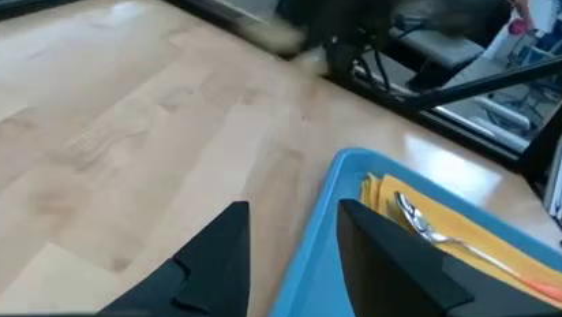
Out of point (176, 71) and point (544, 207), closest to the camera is point (176, 71).
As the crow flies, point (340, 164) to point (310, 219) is 11.1 centimetres.
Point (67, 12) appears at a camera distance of 50.4 centimetres.
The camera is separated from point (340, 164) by 45.7 centimetres.
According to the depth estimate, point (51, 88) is 37.1 centimetres from the camera.
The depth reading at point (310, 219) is 36.1 centimetres.
